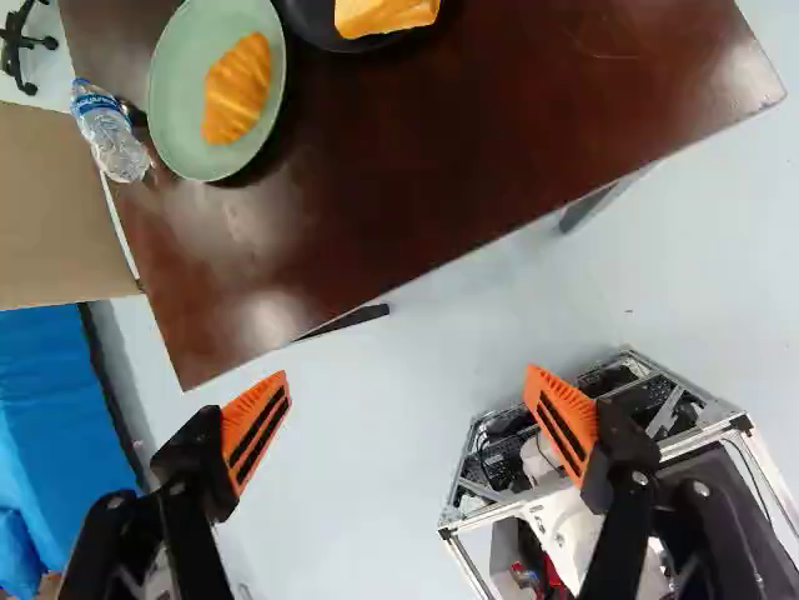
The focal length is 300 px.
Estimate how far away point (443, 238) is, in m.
0.322
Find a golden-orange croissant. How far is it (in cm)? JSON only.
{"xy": [237, 80], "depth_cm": 34.5}
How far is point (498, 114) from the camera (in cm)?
29.2
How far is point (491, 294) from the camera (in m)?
1.001
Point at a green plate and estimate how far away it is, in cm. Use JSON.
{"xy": [204, 30], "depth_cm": 39.5}
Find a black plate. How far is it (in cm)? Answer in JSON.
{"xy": [308, 18], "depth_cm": 33.7}
